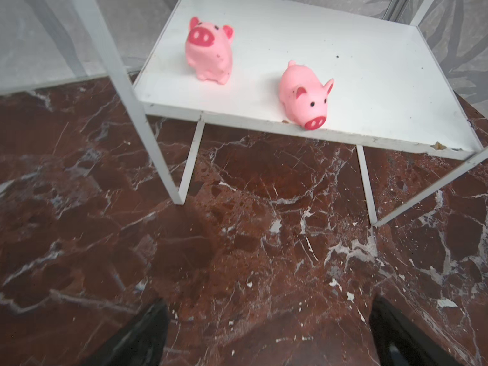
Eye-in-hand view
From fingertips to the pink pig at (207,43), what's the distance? approximately 14.9 cm
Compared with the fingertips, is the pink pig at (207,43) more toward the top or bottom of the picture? top
